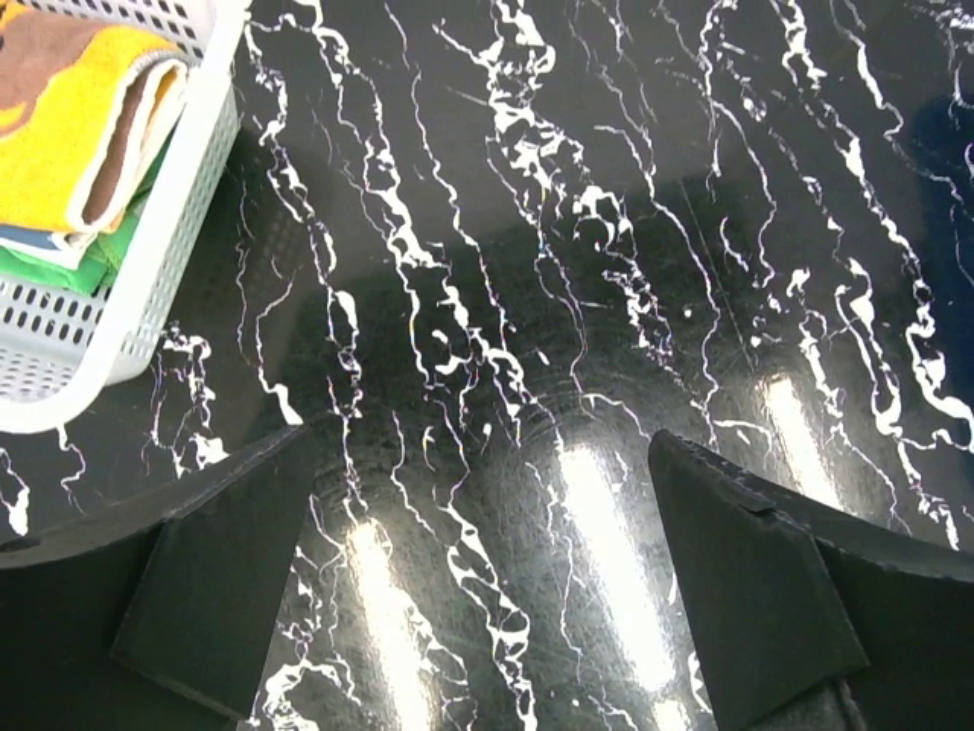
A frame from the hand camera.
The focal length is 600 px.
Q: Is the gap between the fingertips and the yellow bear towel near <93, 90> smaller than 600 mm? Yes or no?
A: yes
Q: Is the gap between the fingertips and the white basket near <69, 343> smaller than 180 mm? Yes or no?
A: no
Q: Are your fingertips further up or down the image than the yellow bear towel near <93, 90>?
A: down
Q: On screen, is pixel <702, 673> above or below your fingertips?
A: below
